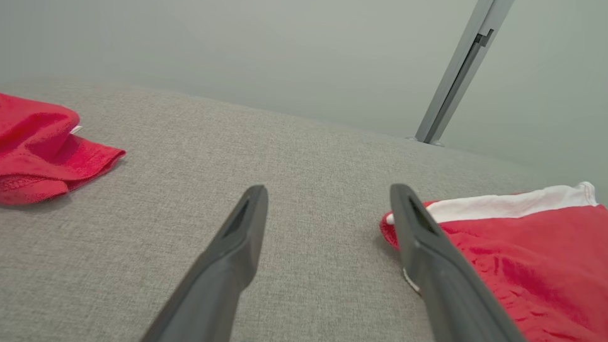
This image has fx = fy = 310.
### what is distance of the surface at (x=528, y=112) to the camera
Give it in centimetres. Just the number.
66.6

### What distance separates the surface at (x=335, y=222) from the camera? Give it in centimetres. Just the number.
23.7

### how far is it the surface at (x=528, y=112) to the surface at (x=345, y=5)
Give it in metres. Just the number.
0.490

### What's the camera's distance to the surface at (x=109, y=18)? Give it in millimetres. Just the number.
608

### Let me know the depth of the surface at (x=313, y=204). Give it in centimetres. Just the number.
24.8

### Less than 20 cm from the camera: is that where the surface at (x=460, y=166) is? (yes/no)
no

